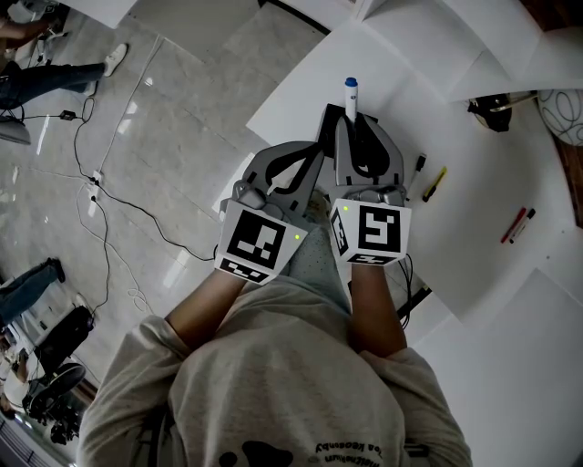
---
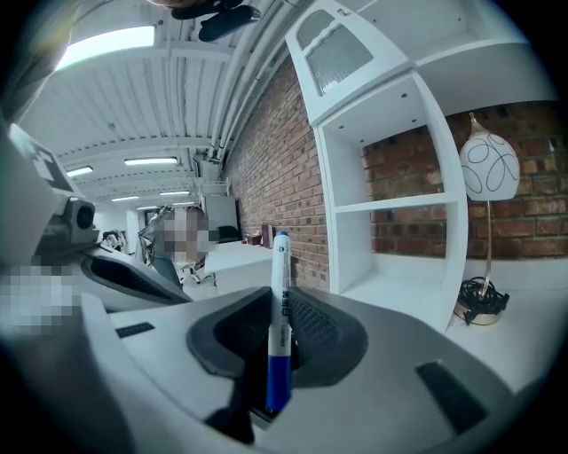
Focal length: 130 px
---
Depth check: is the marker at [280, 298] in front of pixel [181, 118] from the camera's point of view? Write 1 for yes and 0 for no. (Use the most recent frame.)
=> 1
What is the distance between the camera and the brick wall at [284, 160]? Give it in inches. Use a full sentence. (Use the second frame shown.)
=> The brick wall at [284, 160] is at a depth of 39.0 inches.
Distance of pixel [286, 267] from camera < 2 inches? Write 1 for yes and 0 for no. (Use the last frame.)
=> 0
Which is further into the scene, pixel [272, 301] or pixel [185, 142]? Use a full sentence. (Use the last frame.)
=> Between pixel [185, 142] and pixel [272, 301], the one that lies farther from the camera is pixel [185, 142].
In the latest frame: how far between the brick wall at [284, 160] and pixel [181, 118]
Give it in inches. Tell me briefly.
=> Straight-line distance, the brick wall at [284, 160] to pixel [181, 118]: 85.6 inches.
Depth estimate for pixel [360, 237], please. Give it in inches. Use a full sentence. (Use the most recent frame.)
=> Pixel [360, 237] appears at a camera distance of 15.4 inches.
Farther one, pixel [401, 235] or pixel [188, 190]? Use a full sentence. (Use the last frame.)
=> Between pixel [188, 190] and pixel [401, 235], the one that lies farther from the camera is pixel [188, 190].
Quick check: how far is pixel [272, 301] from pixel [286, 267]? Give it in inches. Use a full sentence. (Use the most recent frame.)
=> The straight-line distance between pixel [272, 301] and pixel [286, 267] is 1.3 inches.
